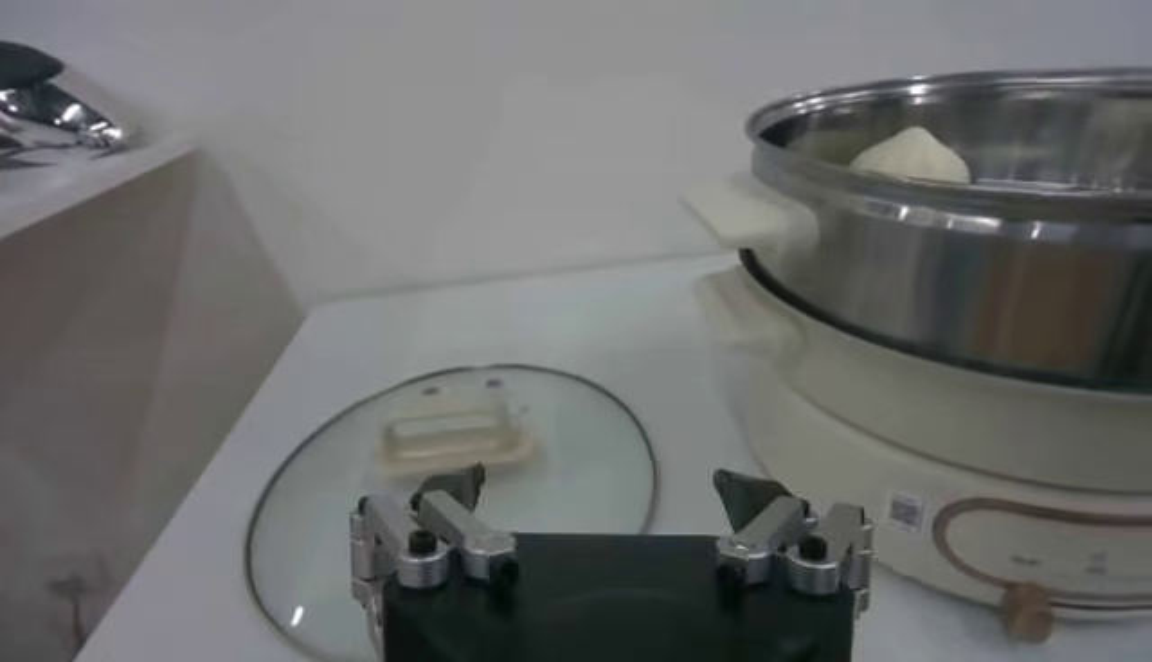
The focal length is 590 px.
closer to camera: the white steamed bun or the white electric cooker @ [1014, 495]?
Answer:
The white electric cooker.
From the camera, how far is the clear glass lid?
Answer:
Roughly 441 mm.
